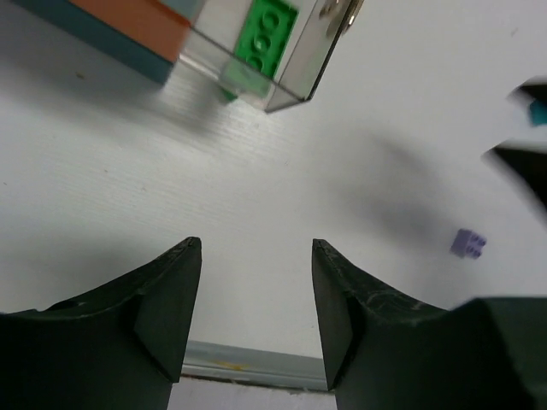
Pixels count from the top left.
side offset from the fingertips to the green brick at 265,34 (mm)	3 right
the green brick at 265,34 forward separation from the jaw tips along the gripper's axis (mm)	149
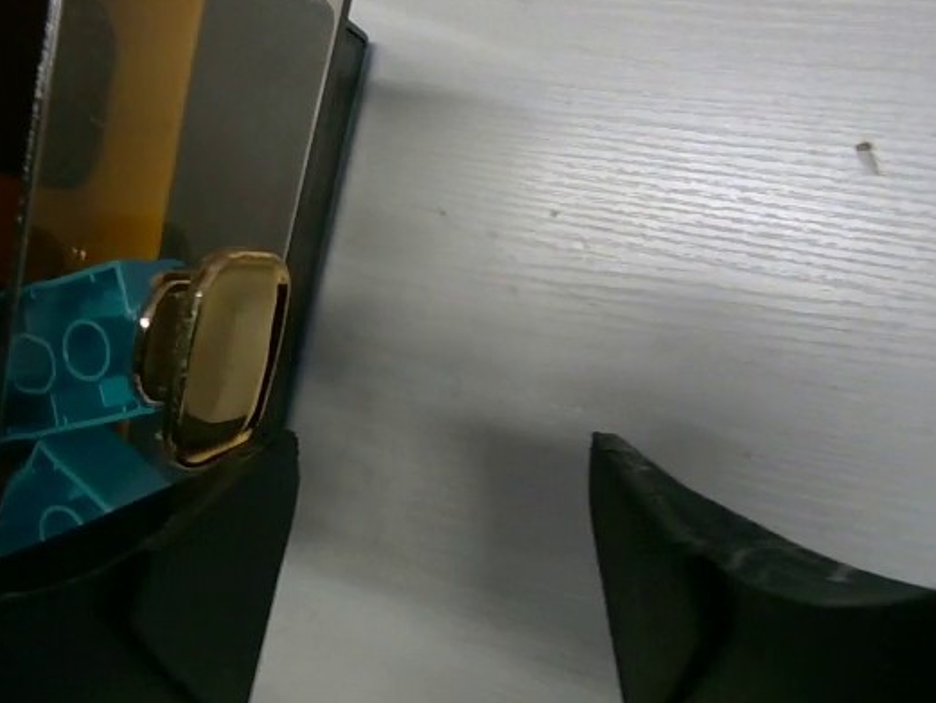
side offset from the fingertips to the cyan-blue lego at 69,365 (mm)	74 left
the cyan-blue lego at 69,365 forward separation from the jaw tips along the gripper's axis (mm)	7
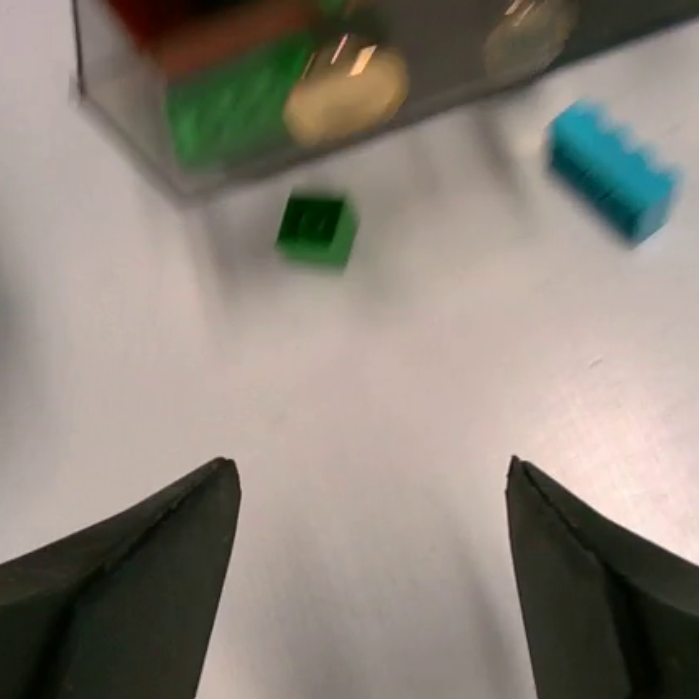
side offset from the fingertips to the cyan lego at 592,155 (mm)	92 right
the cyan lego at 592,155 forward separation from the jaw tips along the gripper's axis (mm)	187
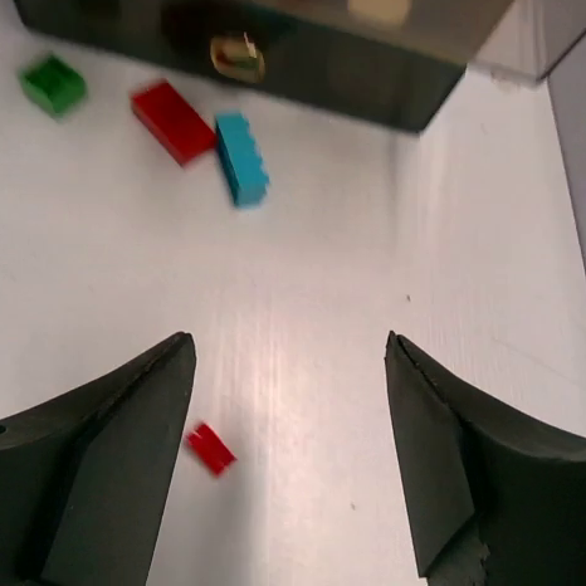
side offset from the fingertips to the red lego at 165,113 (mm)	98 left
the small green square brick forward separation from the jaw tips along the gripper's axis (mm)	245
